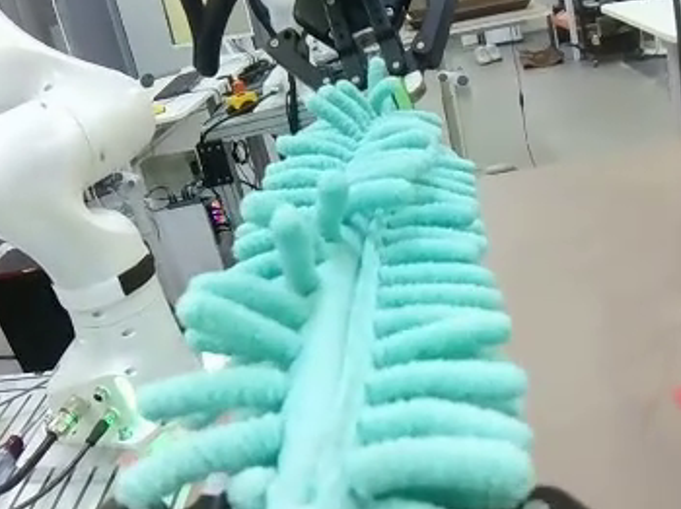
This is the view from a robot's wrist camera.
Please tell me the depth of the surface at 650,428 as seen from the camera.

That's 42.5 centimetres.

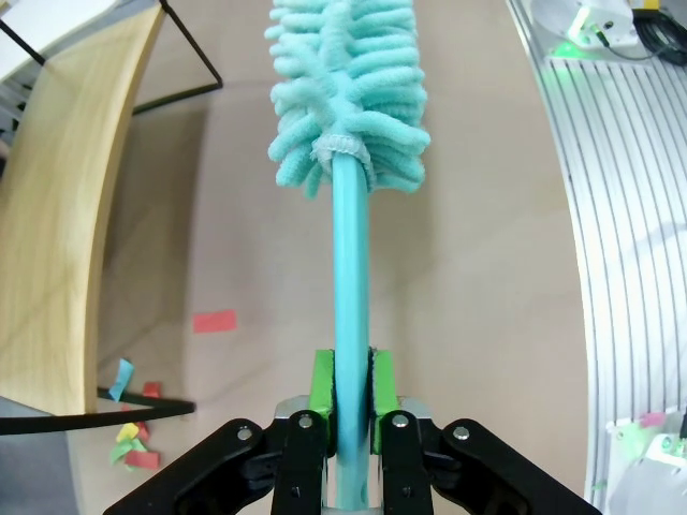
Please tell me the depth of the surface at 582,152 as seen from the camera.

That's 50.5 centimetres.

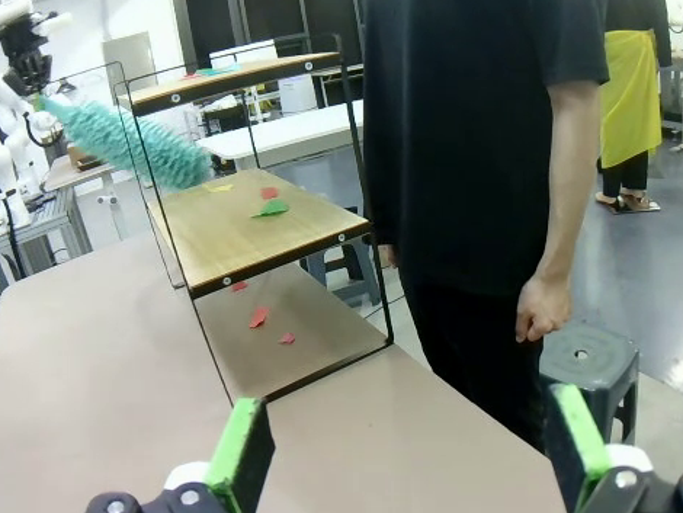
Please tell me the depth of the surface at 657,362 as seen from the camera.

That's 151.6 centimetres.

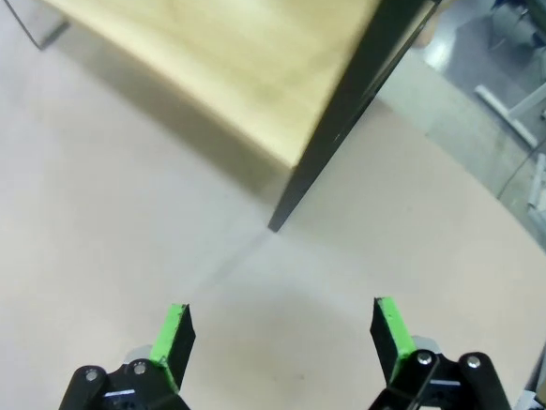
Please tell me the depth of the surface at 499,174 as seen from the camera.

That's 137.5 centimetres.

